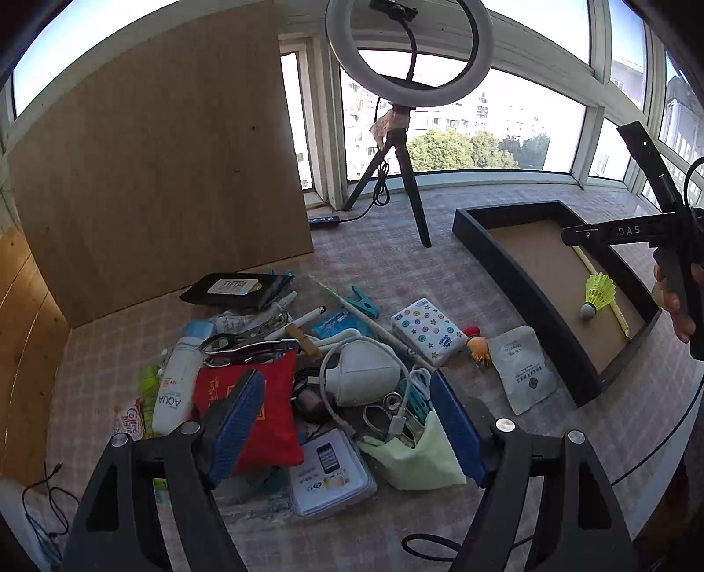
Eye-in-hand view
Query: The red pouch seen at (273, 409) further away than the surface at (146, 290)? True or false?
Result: False
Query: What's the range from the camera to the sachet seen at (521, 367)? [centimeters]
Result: 25.5 centimeters
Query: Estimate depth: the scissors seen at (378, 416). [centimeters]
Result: 23.3 centimeters
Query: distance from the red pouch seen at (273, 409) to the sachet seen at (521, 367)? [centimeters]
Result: 26.2 centimeters
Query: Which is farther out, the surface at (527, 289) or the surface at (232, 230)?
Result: The surface at (232, 230)
